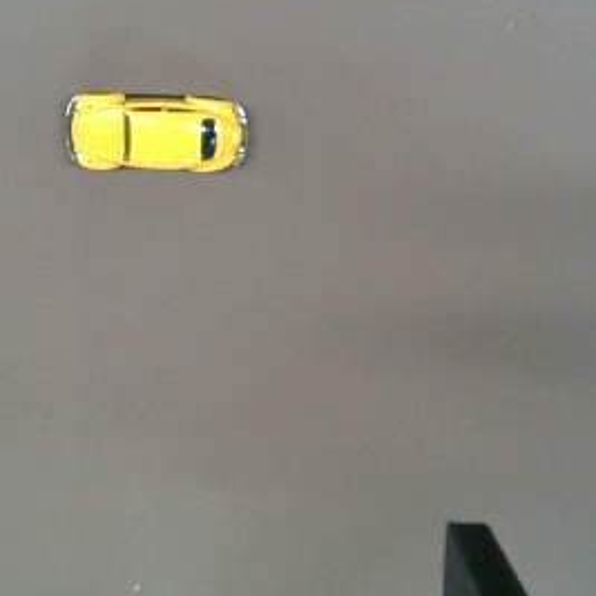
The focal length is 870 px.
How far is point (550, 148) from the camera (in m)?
0.557
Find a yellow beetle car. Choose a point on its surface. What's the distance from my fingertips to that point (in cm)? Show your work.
Where the fingertips would meet: pixel (198, 541), depth ~ 16.4 cm
Yellow beetle car: pixel (152, 132), depth ~ 51.6 cm
Ahead = object depth - fingertip depth = 51.6 - 16.4 = 35.2 cm
Right of the fingertips ~ -5.0 cm
Down from the fingertips ~ -11.6 cm
Distance = sqrt(ahead**2 + right**2 + down**2) = sqrt(35.2**2 + (-5.0)**2 + (-11.6)**2) = 37.4 cm
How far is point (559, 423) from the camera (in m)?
0.610
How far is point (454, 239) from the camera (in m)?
0.574
